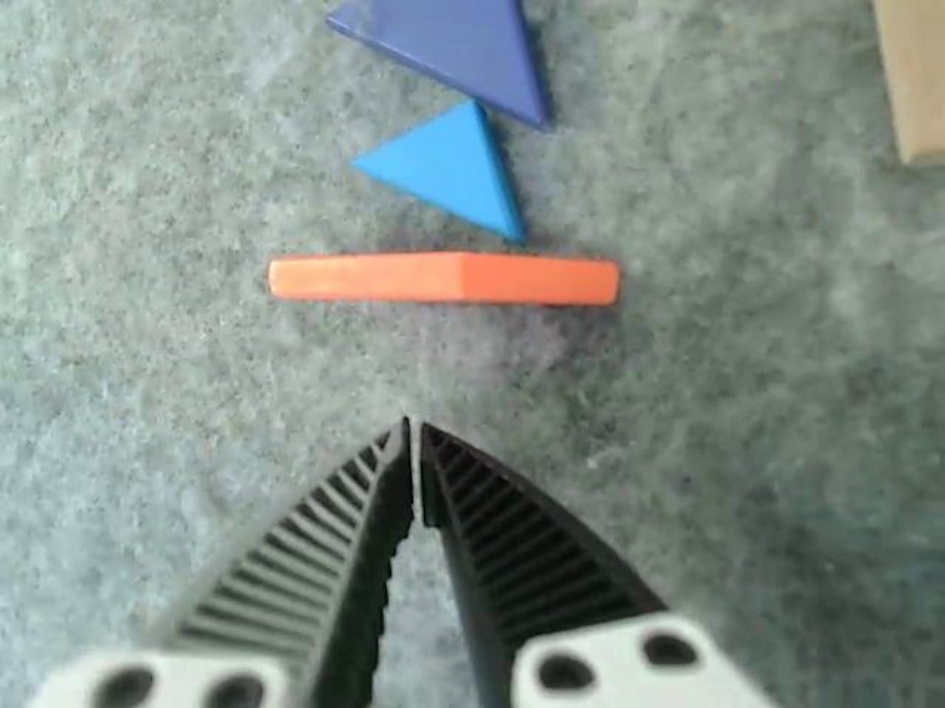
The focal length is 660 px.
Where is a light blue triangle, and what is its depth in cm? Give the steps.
Pixel: (445, 162)
Edges: (437, 204), (481, 107)
Size in the image = sqrt((481 - 437)**2 + (204 - 107)**2) = 107 px
Real size ~ 2.6 cm
Depth = focal length * real size / size in the image = 660 * 2.6 / 107 = 16.0 cm
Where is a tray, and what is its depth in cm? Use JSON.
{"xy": [916, 74], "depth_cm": 12.7}
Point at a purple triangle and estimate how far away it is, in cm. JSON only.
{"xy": [451, 40], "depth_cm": 16.6}
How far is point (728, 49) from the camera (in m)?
0.151
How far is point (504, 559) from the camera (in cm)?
9.6
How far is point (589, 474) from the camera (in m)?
0.159
